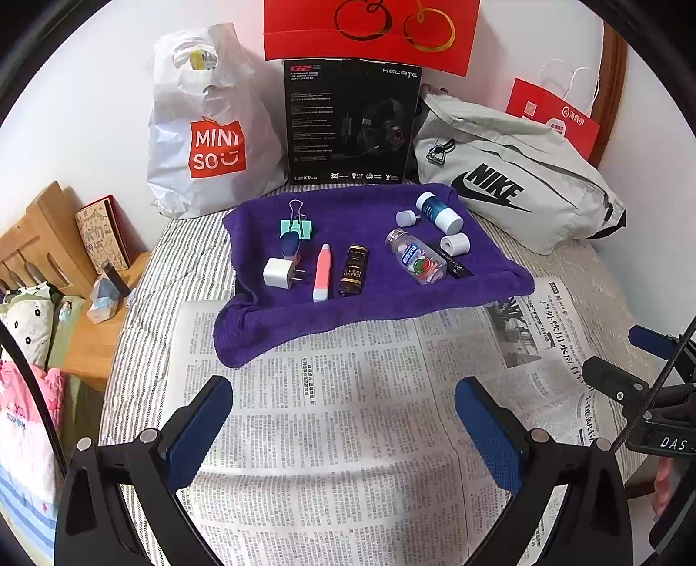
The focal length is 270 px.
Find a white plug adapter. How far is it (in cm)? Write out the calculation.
Pixel: (279, 272)
Opposite edges: (280, 287), (285, 259)
Size in the image = √((285 − 280)² + (287 − 259)²) = 28 px
True size ≈ 3.2 cm
Depth = focal length × true size ÷ size in the image = 270 × 3.2 ÷ 28 = 30.9 cm
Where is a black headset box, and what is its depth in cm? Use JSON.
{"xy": [350, 122], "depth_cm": 35.7}
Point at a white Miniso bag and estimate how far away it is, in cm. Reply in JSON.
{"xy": [209, 131], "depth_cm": 27.1}
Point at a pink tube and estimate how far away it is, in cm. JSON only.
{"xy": [323, 273], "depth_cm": 30.3}
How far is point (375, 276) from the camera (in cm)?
31.6
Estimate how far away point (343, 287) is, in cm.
29.4
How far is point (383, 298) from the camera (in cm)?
26.0
